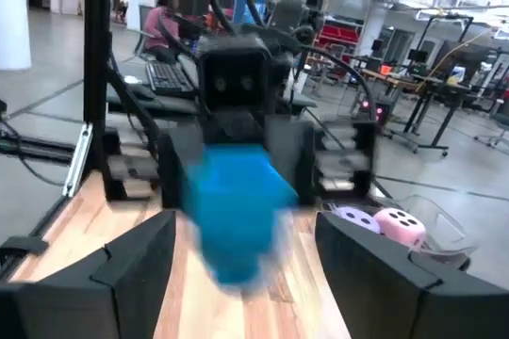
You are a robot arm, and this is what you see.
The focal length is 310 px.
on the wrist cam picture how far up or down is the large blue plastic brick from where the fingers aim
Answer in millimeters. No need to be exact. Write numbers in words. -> Up twelve millimetres
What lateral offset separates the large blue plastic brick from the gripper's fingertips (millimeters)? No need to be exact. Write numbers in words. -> Left two millimetres
